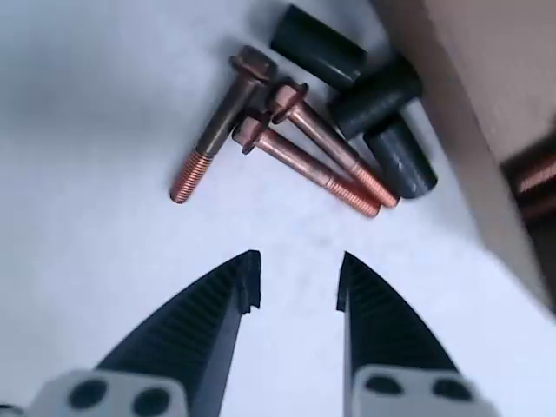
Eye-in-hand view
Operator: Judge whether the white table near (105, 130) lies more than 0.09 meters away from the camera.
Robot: yes
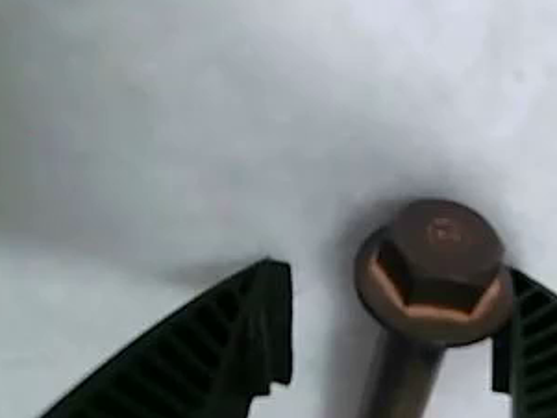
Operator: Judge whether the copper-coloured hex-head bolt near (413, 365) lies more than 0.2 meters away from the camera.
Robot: no
